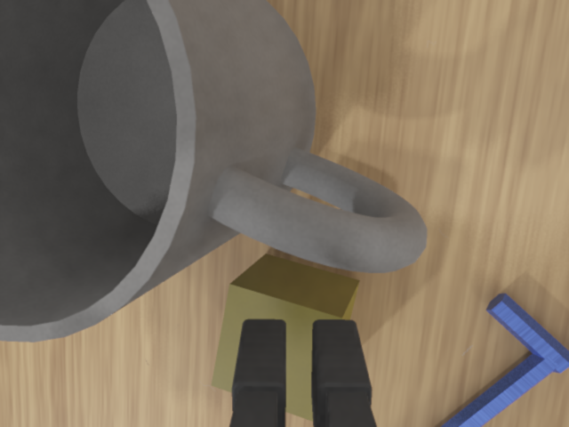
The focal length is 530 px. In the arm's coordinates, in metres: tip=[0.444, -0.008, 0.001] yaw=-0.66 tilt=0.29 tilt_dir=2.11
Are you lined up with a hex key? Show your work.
Hex key: pixel (524, 373)
Going straight down, the gripper lands at: (313, 332)
Error right in the picture ≈ 0.052 m
Error up in the picture ≈ -0.015 m
Picture right, in the arm's axes = (cos(yaw), sin(yaw)) = (cos(-0.66), sin(-0.66)) = (0.790, -0.613)
Picture up, in the arm's axes = (-sin(yaw), cos(yaw)) = (0.613, 0.790)
Move = error right × picture right + error up × picture up = 0.052 × (0.790, -0.613) + (-0.015) × (0.613, 0.790) = (0.032, -0.044) m
Target = tip + move = (0.444, -0.008) + (0.032, -0.044) = (0.476, -0.052) m
Distance to move = √(0.032² + (-0.044)²) = 0.054 m
Lined up (within 0.02 m)? 0.054 ≥ 0.02, so no
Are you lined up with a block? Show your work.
Block: pixel (290, 302)
Going straight down, the gripper lands at: (313, 332)
Error right in the picture ≈ -0.006 m
Error up in the picture ≈ 0.007 m
Picture right, in the arm's axes = (cos(yaw), sin(yaw)) = (cos(-0.66), sin(-0.66)) = (0.790, -0.613)
Picture up, in the arm's axes = (-sin(yaw), cos(yaw)) = (0.613, 0.790)
Move = error right × picture right + error up × picture up = -0.006 × (0.790, -0.613) + 0.007 × (0.613, 0.790) = (0.000, 0.009) m
Target = tip + move = (0.444, -0.008) + (0.000, 0.009) = (0.444, 0.001) m
Distance to move = √(0.000² + 0.009²) = 0.009 m
Lined up (within 0.02 m)? 0.009 < 0.02, so yes
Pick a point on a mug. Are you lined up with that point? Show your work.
Mug: pixel (122, 157)
Going straight down, the gripper lands at: (313, 332)
Error right in the picture ≈ -0.067 m
Error up in the picture ≈ 0.039 m
Picture right, in the arm's axes = (cos(yaw), sin(yaw)) = (cos(-0.66), sin(-0.66)) = (0.790, -0.613)
Picture up, in the arm's axes = (-sin(yaw), cos(yaw)) = (0.613, 0.790)
Move = error right × picture right + error up × picture up = -0.067 × (0.790, -0.613) + 0.039 × (0.613, 0.790) = (-0.029, 0.072) m
Target = tip + move = (0.444, -0.008) + (-0.029, 0.072) = (0.415, 0.064) m
Distance to move = √((-0.029)² + 0.072²) = 0.078 m
Lined up (within 0.02 m)? 0.078 ≥ 0.02, so no
